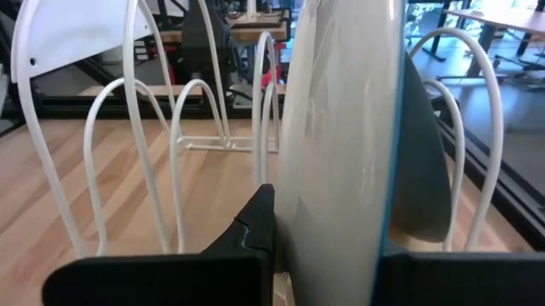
Point <53, 119> or the plate at <341, 145>, farther from camera? Format: JSON
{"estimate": "point <53, 119>"}
Point <116, 129> or point <407, 128>, farther from camera? Format: JSON
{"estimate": "point <116, 129>"}
Point <224, 161> or point <417, 136>, farther from camera? Format: JSON
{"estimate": "point <224, 161>"}
Point <70, 34> or point <519, 144>, farther from camera? Format: JSON
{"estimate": "point <519, 144>"}
Taking depth into account, what's the distance between the plate at <341, 145> and point <407, 128> (m)? Format: JSON
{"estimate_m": 0.118}
What is the Euclidean distance between point <224, 161> and point <519, 144> (m)? Format: JSON
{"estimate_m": 2.459}
